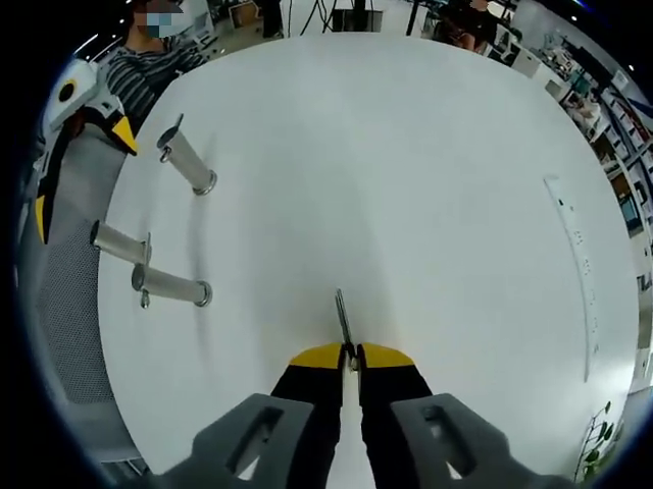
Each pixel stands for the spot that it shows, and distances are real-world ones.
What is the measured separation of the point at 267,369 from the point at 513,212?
0.809 feet

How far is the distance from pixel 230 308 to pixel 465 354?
0.555 feet

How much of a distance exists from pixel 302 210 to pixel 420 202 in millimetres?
90

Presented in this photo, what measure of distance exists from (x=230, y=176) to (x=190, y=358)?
0.502 ft

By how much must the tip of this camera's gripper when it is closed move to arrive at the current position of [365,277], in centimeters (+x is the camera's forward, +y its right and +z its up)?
(1.3, 1.2, 4.3)

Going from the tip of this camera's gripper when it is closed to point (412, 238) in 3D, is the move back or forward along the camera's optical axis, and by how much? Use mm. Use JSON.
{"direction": "forward", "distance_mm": 22}

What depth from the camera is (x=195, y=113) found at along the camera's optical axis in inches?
7.82

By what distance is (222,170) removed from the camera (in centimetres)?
16.5

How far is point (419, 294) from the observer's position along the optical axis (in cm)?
13.5

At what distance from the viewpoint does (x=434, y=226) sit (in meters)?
0.15

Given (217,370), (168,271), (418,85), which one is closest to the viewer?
(217,370)

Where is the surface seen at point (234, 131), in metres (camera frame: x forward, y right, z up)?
(0.181, -0.111, 0.122)

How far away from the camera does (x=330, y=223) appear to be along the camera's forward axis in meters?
0.15

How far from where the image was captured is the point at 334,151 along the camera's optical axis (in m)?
0.17

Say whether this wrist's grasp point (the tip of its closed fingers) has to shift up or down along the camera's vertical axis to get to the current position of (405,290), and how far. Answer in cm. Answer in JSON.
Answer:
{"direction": "up", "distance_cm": 3.4}

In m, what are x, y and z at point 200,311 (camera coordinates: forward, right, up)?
(0.129, -0.102, -0.046)

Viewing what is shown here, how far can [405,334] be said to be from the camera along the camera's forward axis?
0.418ft

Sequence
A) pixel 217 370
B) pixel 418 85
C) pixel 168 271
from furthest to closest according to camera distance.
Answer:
pixel 418 85 > pixel 168 271 > pixel 217 370

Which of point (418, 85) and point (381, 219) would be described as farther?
point (418, 85)

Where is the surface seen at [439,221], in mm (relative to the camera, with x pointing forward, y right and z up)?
(152, 75, 21)

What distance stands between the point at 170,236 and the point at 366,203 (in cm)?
16.9

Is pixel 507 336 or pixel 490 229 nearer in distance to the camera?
pixel 507 336

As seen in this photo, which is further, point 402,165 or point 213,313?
point 402,165

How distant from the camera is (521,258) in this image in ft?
0.47

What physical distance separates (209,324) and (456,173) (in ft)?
0.78

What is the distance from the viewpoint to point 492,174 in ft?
0.56

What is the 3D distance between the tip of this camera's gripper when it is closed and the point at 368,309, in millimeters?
28
